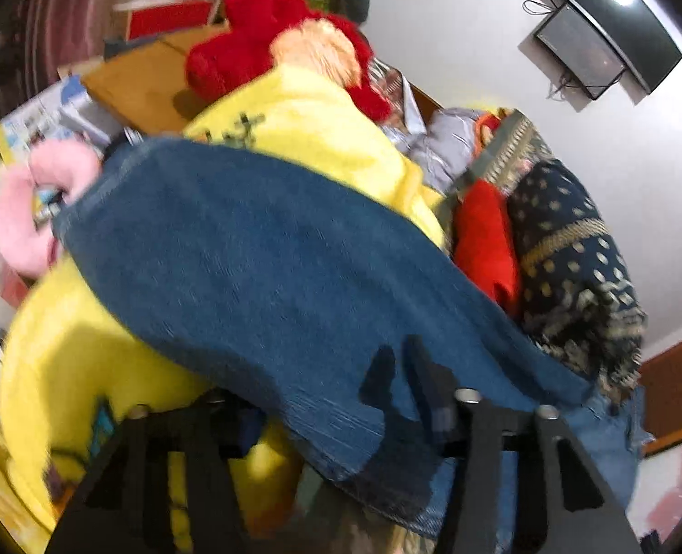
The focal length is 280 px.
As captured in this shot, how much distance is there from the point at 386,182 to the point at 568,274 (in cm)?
12.9

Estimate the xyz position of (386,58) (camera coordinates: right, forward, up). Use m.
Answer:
(0.234, 1.108, 1.126)

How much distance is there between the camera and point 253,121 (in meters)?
0.155

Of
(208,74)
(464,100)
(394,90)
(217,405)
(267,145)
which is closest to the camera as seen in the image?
(217,405)

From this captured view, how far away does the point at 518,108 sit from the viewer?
938 mm

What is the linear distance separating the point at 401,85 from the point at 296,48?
0.600 m

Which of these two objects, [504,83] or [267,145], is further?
[504,83]

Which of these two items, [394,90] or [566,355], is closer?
[566,355]

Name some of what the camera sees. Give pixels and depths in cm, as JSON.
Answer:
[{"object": "red plush", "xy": [246, 45], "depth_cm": 20.5}]

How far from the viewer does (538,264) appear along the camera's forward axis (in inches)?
6.03

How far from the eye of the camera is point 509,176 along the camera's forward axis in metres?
0.362

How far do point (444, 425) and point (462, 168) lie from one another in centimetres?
37.1

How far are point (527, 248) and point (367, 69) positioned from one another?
33.6 cm

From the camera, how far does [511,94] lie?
0.915 m

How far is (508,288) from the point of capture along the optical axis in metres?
0.163

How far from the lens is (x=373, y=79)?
66.7 cm

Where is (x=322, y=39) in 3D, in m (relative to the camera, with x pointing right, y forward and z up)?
(-0.022, 0.248, 0.288)

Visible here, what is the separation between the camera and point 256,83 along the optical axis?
17.9 centimetres
